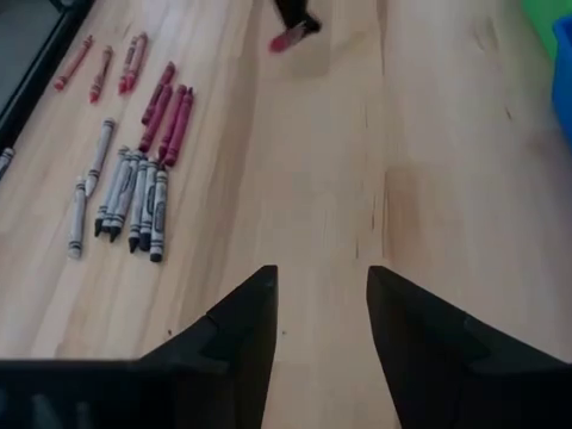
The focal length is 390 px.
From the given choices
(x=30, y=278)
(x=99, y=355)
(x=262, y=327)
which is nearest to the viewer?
(x=262, y=327)

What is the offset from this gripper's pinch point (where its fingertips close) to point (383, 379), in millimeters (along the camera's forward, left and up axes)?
(99, -40, -70)

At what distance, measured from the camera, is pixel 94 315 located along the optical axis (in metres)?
0.279

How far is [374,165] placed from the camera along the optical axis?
280 mm

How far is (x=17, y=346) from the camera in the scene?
11.15 inches

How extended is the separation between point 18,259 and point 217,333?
33.9cm

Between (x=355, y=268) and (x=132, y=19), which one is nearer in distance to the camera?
(x=355, y=268)

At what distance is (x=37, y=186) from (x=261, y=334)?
37.9cm

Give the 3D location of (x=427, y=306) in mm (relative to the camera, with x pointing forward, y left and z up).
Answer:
(78, -29, -19)

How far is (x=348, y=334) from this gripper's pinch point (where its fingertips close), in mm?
129

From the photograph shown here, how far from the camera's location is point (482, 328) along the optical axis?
69 mm

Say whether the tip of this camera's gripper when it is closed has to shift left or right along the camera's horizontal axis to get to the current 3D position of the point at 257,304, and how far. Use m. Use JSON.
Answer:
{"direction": "left", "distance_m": 0.018}

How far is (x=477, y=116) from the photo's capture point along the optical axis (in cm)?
27.8

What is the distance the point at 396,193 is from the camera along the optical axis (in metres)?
0.263

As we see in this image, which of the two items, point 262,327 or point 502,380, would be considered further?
point 262,327

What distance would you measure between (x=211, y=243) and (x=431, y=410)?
0.229 metres

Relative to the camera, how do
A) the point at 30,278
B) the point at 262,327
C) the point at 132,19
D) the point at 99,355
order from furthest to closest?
the point at 132,19
the point at 30,278
the point at 99,355
the point at 262,327

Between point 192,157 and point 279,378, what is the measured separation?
197 millimetres

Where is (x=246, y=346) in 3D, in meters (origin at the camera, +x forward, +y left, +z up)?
(0.063, 0.006, -0.021)

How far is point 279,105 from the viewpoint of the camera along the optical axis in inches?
13.32

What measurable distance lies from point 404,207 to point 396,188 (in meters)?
0.016

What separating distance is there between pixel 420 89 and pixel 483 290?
0.167 meters

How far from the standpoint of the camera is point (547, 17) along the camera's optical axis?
0.271m

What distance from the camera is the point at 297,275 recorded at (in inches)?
9.94

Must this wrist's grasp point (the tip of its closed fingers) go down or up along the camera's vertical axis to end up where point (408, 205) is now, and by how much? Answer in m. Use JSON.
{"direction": "up", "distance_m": 0.026}

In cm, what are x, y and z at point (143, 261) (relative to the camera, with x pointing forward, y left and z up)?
(29.2, 10.7, -3.5)
